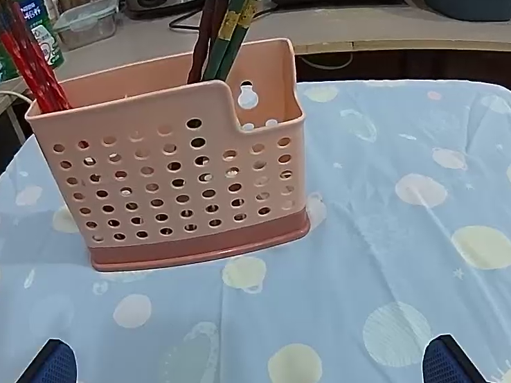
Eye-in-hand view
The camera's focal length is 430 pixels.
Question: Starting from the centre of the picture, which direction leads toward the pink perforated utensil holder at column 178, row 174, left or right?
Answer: Left.

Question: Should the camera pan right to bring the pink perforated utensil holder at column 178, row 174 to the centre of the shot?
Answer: No.

